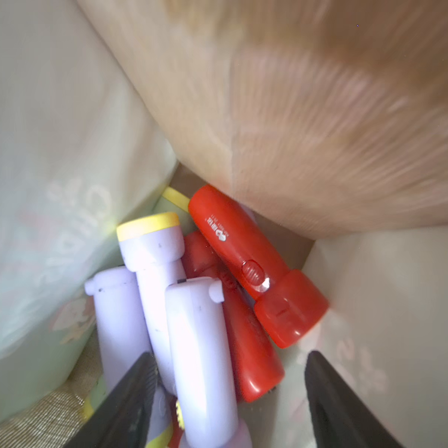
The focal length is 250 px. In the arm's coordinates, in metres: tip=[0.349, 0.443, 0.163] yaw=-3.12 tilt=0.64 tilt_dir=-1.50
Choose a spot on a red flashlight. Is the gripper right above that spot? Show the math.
Red flashlight: pixel (292, 305)
Where the gripper would land: (236, 324)
Offset right in the image ≈ 0.035 m
Offset up in the image ≈ 0.014 m
Image right, in the arm's axes = (cos(yaw), sin(yaw)) = (cos(-3.12), sin(-3.12)) = (-1.000, -0.022)
Image up, in the arm's axes = (-sin(yaw), cos(yaw)) = (0.022, -1.000)
Move = offset right × image right + offset up × image up = 0.035 × (-1.000, -0.022) + 0.014 × (0.022, -1.000) = (-0.035, -0.015) m
New position = tip + move = (0.349, 0.443) + (-0.035, -0.015) = (0.314, 0.428) m
Length of the move = √((-0.035)² + (-0.015)²) = 0.038 m
Lined up (within 0.02 m)? 0.038 ≥ 0.02, so no
